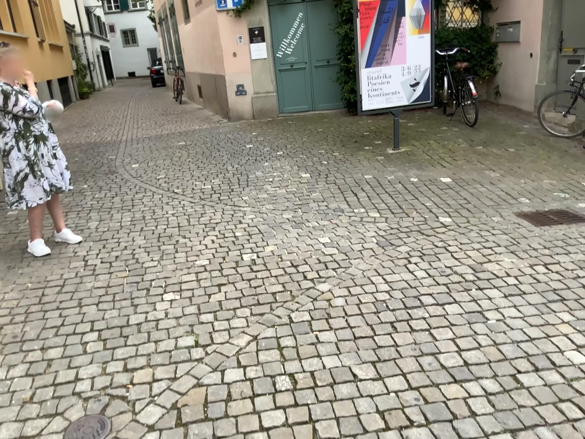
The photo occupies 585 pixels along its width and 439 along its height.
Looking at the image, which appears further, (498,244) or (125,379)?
(498,244)

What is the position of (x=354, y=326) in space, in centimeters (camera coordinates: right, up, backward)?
(37, -59, -269)

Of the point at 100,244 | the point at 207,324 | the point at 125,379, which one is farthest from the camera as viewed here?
the point at 100,244

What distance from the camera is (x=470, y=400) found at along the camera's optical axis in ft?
6.89

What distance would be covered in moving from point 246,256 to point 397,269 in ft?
3.67

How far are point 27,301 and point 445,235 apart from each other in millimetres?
3066

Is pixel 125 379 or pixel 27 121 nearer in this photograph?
pixel 125 379

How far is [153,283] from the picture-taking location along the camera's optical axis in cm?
329

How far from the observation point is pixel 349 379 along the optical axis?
89.1 inches

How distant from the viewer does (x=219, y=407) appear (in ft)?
6.97

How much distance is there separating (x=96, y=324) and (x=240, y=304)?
0.84m

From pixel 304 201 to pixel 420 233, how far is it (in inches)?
53.4

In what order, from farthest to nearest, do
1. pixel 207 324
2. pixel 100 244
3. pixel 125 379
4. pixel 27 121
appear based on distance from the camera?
pixel 100 244 > pixel 27 121 > pixel 207 324 > pixel 125 379

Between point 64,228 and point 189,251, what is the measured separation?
1.18 meters

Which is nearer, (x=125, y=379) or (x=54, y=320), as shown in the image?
(x=125, y=379)

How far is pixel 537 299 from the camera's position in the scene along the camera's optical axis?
287 cm

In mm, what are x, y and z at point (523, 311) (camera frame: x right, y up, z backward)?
(1342, -519, -2754)

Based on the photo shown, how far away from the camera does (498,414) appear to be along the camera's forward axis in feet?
6.63

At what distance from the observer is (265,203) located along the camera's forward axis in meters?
4.89

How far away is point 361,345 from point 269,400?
24.0 inches

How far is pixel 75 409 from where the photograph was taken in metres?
2.16

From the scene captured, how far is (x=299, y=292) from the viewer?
309 cm

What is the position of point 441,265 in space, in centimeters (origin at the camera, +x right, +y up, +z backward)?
(107, -32, -336)
